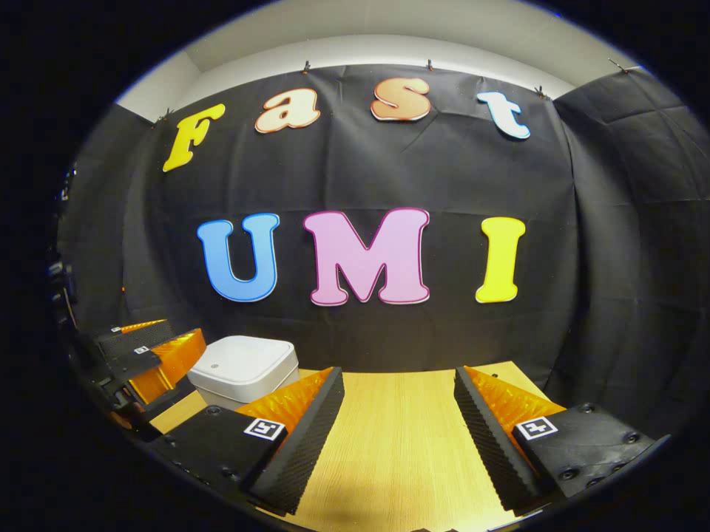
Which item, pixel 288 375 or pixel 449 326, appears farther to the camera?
pixel 449 326

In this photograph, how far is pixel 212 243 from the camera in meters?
0.660

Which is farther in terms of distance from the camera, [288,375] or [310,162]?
[310,162]

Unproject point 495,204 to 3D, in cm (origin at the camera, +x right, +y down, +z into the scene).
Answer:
(42.3, -22.2, 60.6)

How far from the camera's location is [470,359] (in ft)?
2.421

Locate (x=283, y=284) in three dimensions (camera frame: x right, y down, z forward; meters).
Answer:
(-0.226, 0.065, 0.718)

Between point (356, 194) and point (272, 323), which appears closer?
point (356, 194)

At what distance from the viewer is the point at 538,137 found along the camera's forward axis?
0.534 metres

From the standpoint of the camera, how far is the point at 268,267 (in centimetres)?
70.2

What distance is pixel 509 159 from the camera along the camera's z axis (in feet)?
1.867

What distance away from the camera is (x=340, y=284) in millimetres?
703

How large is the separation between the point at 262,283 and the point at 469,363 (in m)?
0.806

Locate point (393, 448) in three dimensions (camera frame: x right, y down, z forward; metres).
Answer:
(0.071, 0.521, 0.416)

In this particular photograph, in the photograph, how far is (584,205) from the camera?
52.8 cm

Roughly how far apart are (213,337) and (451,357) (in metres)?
0.879

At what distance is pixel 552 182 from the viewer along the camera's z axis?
0.564 m

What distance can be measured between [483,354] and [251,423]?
889 mm

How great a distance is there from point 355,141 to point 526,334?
3.191 feet

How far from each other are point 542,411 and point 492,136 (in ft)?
2.728

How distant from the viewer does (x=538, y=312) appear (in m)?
0.662

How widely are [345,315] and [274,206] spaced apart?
1.439ft
